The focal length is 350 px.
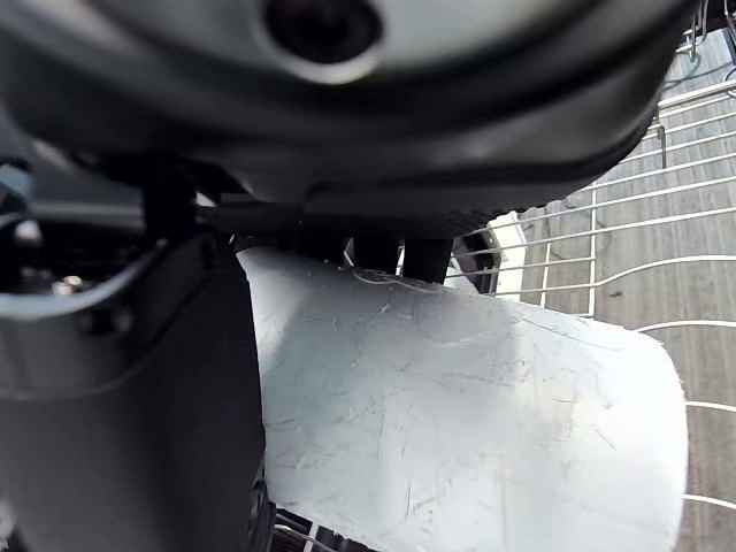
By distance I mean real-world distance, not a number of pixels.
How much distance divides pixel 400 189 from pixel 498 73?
2.2 cm

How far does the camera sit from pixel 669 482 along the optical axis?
6.9 cm

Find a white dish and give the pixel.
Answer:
(483, 426)

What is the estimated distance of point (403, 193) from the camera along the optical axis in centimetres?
6.3

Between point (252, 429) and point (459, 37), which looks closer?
point (459, 37)

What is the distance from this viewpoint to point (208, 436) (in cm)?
6.1

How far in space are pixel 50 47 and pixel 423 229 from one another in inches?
2.85

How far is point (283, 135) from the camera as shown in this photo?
0.165 ft

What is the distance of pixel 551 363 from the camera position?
82 mm

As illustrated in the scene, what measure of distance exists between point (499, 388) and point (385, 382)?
27 mm

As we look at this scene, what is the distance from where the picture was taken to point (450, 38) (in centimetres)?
4.2

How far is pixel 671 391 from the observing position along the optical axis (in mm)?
76

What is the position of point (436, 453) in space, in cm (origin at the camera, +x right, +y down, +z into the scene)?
(1.6, 3.7, 7.9)

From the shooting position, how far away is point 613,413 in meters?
0.076

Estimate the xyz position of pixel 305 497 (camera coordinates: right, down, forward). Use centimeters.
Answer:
(-1.4, 4.8, 8.0)

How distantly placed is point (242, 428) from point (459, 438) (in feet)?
0.155

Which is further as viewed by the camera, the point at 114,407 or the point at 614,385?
the point at 614,385

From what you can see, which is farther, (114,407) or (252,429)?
(252,429)
